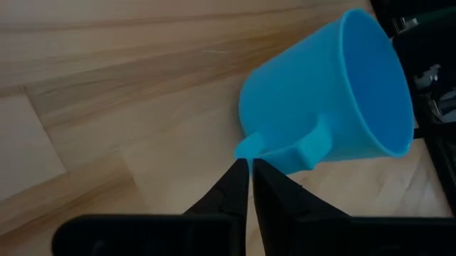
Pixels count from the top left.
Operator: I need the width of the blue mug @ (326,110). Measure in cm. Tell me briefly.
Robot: The blue mug @ (326,110): about 7.3 centimeters.
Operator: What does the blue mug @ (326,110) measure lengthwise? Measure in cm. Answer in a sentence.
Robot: I'd put the blue mug @ (326,110) at 11.6 centimeters.
